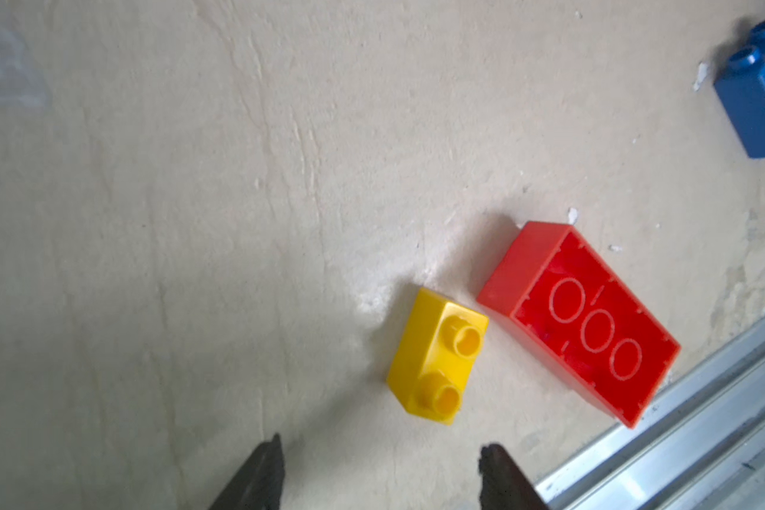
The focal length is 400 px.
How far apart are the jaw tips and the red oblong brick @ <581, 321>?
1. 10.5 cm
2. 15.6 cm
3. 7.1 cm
3
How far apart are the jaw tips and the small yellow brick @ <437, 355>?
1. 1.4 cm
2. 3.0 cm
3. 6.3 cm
2
